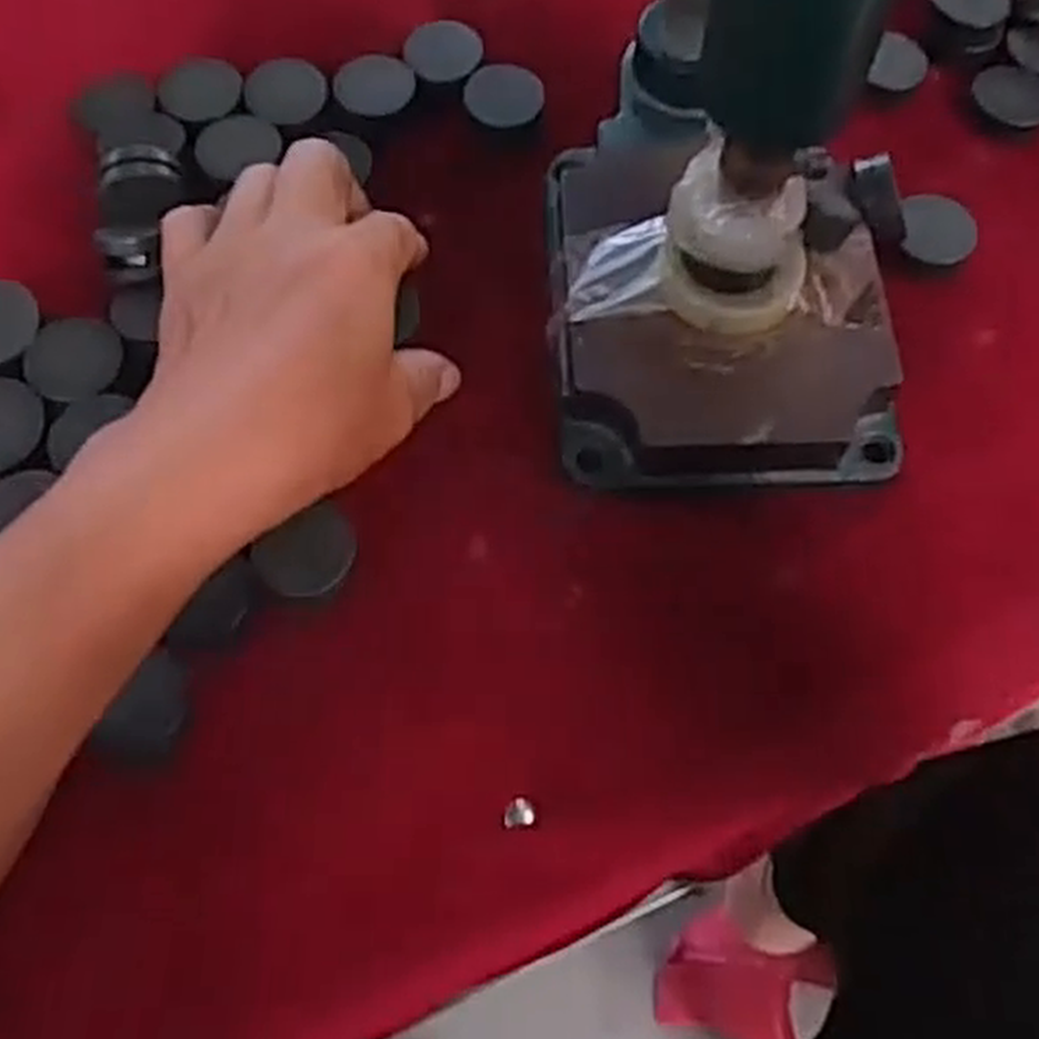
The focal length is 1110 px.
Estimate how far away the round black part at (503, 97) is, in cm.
45.5
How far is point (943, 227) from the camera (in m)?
0.429
